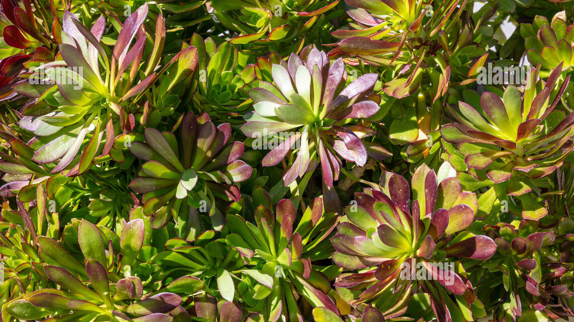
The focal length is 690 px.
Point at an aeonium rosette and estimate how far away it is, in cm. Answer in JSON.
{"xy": [411, 244], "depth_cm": 63.3}
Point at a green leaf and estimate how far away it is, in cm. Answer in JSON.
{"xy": [91, 242], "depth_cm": 66.7}
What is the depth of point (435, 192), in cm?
64.4
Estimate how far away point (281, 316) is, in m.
0.69
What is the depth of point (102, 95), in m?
0.67
